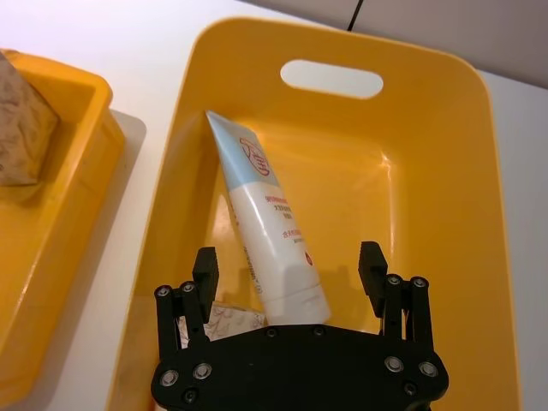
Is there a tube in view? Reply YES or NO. YES
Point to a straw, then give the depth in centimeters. There isn't a straw in this view.
